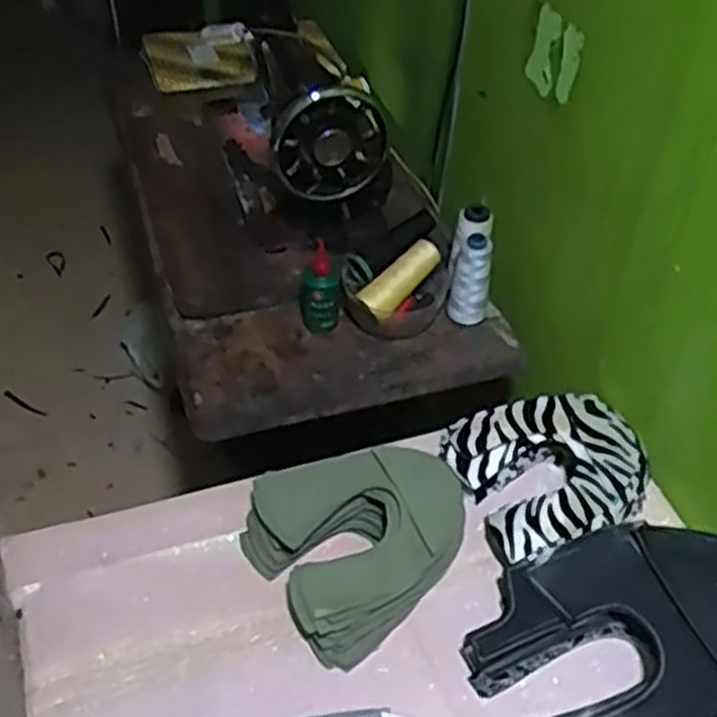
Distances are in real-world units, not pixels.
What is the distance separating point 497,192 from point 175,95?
0.621m

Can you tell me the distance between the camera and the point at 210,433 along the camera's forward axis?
0.908m

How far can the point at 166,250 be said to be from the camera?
1.116 m

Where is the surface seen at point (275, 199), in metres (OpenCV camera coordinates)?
(-0.113, -0.215, 1.144)

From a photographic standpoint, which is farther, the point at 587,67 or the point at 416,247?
the point at 416,247

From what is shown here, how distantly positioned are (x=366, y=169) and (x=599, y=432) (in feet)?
1.422

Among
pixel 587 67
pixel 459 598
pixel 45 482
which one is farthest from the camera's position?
pixel 45 482

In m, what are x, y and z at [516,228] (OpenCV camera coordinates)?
(0.201, -0.165, 1.072)

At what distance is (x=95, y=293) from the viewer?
89.96 inches

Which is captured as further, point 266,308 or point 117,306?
point 117,306

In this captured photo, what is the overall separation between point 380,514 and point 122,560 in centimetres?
24.0

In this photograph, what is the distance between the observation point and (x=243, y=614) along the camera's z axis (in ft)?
2.385

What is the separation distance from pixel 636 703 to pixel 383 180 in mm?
716

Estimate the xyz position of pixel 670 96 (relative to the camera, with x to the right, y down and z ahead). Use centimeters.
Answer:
(27.3, -22.9, 73.7)

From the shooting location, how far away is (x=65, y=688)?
67.8 centimetres

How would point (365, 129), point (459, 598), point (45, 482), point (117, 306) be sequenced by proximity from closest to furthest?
point (459, 598) → point (365, 129) → point (45, 482) → point (117, 306)

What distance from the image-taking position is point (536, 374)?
102.1 cm

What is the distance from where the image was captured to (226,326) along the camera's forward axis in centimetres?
99.9

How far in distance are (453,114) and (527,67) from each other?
0.651ft

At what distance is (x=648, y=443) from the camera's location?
2.751 ft

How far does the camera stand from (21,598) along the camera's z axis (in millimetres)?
738

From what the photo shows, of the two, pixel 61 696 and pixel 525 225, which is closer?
pixel 61 696

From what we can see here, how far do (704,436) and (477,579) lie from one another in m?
0.243
